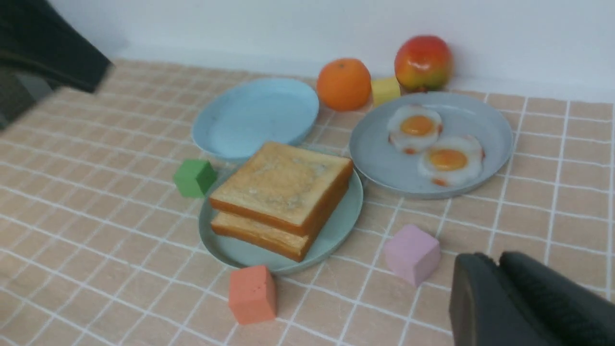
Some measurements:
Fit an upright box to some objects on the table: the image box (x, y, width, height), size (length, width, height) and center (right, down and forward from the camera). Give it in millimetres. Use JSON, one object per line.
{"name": "pink cube", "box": [384, 224, 57, 63], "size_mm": [41, 37, 35], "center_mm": [97, 80, 399]}
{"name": "red cube", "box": [228, 265, 48, 60], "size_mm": [40, 37, 35], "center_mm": [-48, 116, 407]}

